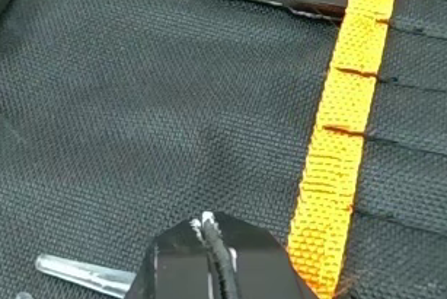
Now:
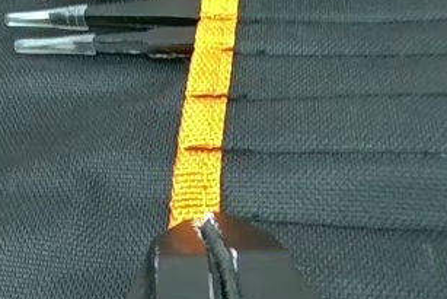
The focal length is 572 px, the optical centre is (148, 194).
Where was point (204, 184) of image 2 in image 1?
[340, 171]
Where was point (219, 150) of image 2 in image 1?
[360, 136]
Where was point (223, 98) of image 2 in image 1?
[372, 77]
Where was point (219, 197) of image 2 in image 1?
[354, 188]
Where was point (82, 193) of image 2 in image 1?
[205, 152]
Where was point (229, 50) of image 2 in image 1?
[384, 22]
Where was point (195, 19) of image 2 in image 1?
out of view
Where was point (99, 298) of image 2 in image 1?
hidden
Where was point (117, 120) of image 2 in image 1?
[249, 78]
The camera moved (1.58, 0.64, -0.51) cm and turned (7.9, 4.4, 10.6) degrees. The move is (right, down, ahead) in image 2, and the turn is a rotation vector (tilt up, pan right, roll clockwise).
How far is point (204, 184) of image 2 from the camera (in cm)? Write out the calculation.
Match in image 1: (340, 171)
Lens distortion: small
With the camera's turn undone = (340, 171) rotated by (-7.9, -4.4, -10.6) degrees = (292, 219)
Shift in x = 292 - 204 = 88 px
Pixels from centre = 292 - 148 = 144 px
Depth = (focal length * move right - pixels from centre * move ahead) / shift = (572 * 1.58 - 144 * (-0.51)) / 88 = (903.76 - (-73.44)) / 88 = 977.2 / 88 = 11.1 cm
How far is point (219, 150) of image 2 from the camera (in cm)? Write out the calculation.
Match in image 1: (360, 136)
Lens distortion: small
With the camera's turn undone = (360, 136) rotated by (-7.9, -4.4, -10.6) degrees = (303, 182)
Shift in x = 303 - 219 = 84 px
Pixels from centre = 303 - 148 = 155 px
Depth = (focal length * move right - pixels from centre * move ahead) / shift = (572 * 1.58 - 155 * (-0.51)) / 84 = (903.76 - (-79.05)) / 84 = 982.81 / 84 = 11.7 cm
